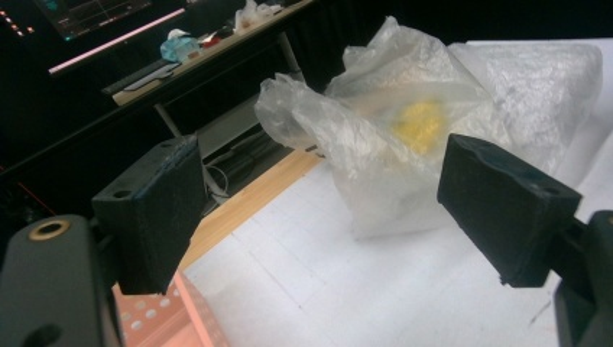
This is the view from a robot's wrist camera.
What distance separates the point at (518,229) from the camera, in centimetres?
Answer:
Close to 7.3 cm.
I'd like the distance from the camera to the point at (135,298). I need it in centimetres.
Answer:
I'd estimate 28.6 cm.
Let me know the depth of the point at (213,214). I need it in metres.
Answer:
Roughly 0.463 m from the viewpoint.
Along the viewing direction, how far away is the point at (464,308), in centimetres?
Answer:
It's about 22.4 cm away.
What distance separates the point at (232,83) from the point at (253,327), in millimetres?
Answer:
~1577 mm
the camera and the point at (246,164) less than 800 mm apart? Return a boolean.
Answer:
false
